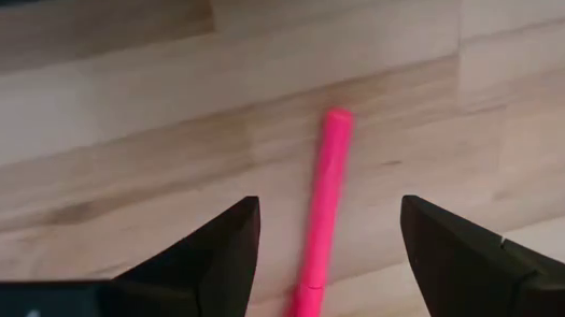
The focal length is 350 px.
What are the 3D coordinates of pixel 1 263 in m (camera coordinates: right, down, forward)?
(-0.096, 0.036, 0.125)

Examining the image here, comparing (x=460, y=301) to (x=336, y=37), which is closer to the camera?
(x=460, y=301)

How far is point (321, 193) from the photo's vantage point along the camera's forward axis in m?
0.12

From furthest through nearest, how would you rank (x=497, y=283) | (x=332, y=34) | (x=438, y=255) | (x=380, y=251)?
(x=380, y=251) → (x=332, y=34) → (x=438, y=255) → (x=497, y=283)

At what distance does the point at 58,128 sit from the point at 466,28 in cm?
12.9

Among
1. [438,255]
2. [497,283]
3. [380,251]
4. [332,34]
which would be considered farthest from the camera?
[380,251]

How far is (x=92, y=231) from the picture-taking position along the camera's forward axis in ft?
0.41

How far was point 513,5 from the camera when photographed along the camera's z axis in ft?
0.35

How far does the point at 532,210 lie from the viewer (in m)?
0.15

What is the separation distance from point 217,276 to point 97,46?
71 mm

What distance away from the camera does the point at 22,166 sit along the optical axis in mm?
109

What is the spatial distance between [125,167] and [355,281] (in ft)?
0.35

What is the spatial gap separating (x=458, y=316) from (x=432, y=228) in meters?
0.02

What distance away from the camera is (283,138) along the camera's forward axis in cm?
11.7

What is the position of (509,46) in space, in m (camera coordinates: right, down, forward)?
(0.077, -0.038, 0.113)

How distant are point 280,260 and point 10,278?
96 mm

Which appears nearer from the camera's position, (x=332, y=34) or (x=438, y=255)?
(x=438, y=255)

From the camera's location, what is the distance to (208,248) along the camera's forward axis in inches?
2.79

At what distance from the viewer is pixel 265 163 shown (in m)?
0.12

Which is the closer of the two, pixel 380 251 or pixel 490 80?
pixel 490 80

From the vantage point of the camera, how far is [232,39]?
0.10m

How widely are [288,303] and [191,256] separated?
10.1 centimetres

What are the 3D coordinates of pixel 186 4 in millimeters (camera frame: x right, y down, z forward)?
(-26, -42, 95)
